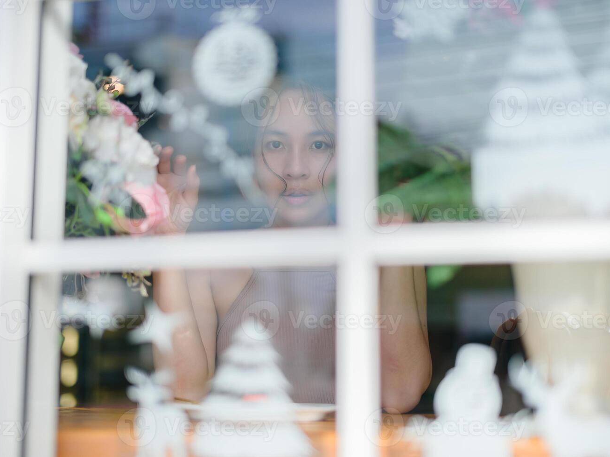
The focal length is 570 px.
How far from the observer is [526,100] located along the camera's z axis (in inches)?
36.4

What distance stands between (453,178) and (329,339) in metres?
0.36

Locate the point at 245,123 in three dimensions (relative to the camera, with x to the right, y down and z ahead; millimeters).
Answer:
(-110, -194, 1059)

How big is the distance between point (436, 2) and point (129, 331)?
0.78m

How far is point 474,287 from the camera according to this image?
90 cm

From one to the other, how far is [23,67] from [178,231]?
0.39 meters

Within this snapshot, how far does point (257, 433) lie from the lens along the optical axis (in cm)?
91

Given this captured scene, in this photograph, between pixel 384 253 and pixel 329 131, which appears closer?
pixel 384 253

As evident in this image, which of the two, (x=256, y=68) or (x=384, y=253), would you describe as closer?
(x=384, y=253)

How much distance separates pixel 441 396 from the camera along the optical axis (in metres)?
0.89

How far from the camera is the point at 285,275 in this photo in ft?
3.39

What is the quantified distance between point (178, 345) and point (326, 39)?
599 millimetres

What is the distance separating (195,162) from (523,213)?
57cm

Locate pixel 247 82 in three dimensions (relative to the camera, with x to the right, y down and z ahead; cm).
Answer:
(-11, -27, 105)

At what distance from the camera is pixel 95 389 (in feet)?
3.31

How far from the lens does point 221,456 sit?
0.91m

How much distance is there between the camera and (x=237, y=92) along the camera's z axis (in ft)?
3.43

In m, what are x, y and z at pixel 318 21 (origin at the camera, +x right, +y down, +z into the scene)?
(0.02, -0.36, 1.00)

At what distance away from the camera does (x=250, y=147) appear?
41.8 inches

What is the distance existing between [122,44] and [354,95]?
1.63 ft
